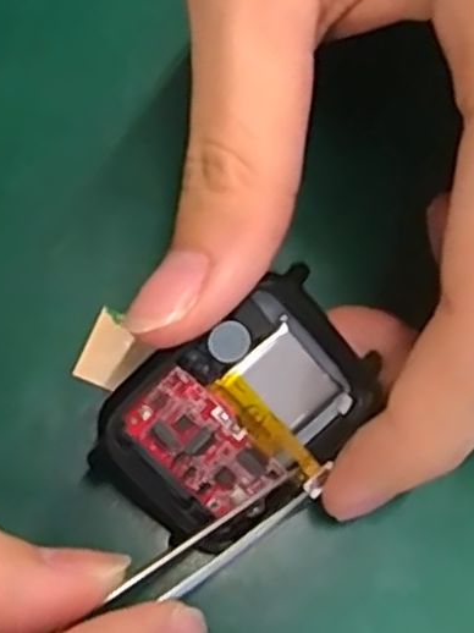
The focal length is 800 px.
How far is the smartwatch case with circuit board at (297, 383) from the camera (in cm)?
14.1
